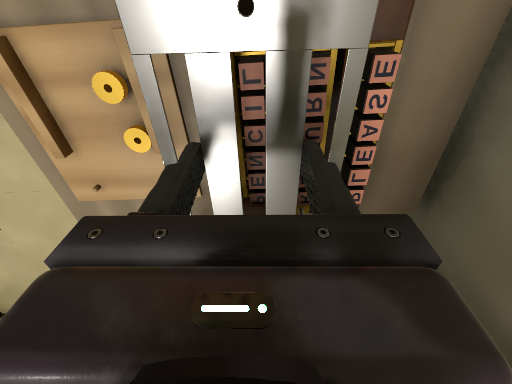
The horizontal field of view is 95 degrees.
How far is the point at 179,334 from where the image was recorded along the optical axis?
1.93 inches

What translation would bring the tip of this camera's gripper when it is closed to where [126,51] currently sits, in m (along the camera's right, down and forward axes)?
(-0.094, -0.078, 0.012)

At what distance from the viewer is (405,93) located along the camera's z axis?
0.21 m

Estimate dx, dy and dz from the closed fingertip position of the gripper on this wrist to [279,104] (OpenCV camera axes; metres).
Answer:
(0.016, -0.025, -0.026)

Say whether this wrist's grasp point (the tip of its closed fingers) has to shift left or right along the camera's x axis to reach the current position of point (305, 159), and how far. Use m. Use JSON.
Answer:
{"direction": "right", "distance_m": 0.033}

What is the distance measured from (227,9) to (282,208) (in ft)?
0.42

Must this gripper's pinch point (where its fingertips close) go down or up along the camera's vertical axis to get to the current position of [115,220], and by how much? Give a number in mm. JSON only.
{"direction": "down", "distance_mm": 35}

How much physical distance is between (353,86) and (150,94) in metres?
0.11

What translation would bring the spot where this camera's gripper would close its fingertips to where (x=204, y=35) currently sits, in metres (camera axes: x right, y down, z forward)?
(-0.023, -0.052, -0.046)

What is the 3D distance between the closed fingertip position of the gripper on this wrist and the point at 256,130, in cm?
2.2

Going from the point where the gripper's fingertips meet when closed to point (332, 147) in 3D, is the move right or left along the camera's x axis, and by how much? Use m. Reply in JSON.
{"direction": "right", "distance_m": 0.052}

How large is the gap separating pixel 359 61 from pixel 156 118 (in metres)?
0.12

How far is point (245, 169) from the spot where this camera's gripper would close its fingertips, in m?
0.06

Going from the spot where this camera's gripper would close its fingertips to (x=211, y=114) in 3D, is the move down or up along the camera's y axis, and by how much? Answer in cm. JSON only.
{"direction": "up", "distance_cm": 2.0}

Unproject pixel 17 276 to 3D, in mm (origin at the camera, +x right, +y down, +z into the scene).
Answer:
(-1806, 640, 1779)

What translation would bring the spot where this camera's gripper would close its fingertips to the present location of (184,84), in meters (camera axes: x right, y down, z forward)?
(-0.060, -0.068, 0.044)

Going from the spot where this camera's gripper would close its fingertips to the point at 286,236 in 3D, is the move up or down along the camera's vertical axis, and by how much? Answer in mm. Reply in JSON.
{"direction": "down", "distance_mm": 39}

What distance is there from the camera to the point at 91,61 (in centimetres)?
19.1

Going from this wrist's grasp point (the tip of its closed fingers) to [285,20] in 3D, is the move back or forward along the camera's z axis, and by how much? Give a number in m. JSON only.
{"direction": "back", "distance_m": 0.050}

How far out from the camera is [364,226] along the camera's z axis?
2.89 inches
